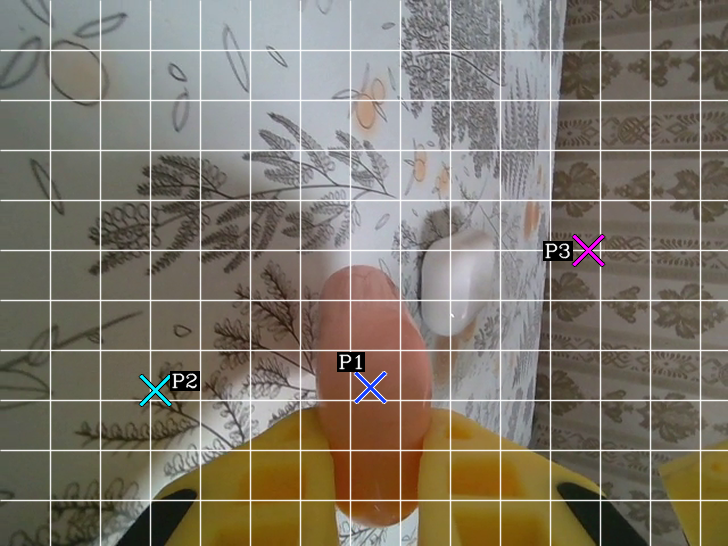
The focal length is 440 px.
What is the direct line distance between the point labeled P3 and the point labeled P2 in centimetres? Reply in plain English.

Around 58.0 cm.

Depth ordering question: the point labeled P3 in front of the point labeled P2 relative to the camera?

no

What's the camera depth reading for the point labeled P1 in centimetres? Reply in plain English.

The camera is 7.3 cm from the point labeled P1.

